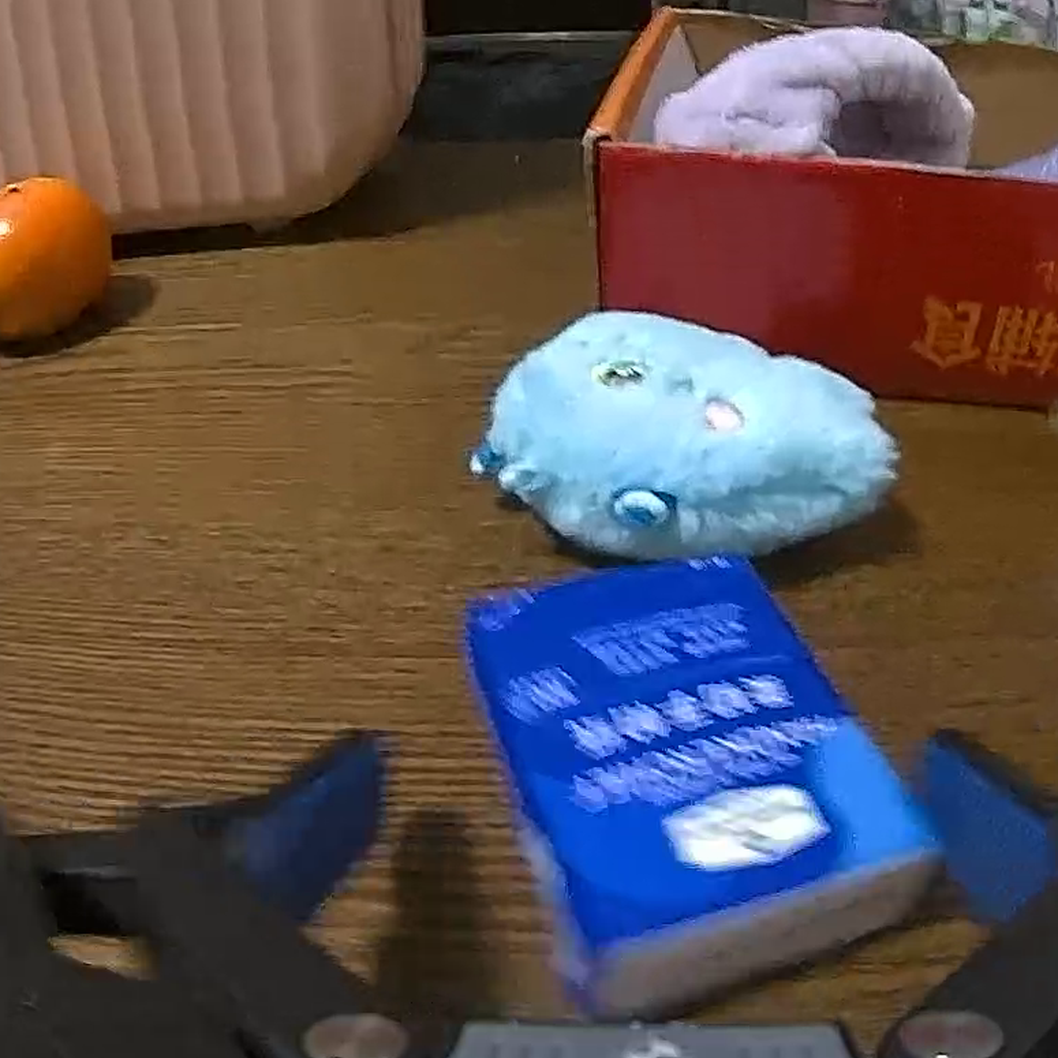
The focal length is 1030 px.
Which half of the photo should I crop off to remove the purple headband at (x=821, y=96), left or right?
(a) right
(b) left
a
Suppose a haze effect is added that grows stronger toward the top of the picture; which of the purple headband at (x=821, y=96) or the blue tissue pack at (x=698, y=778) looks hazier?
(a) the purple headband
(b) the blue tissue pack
a
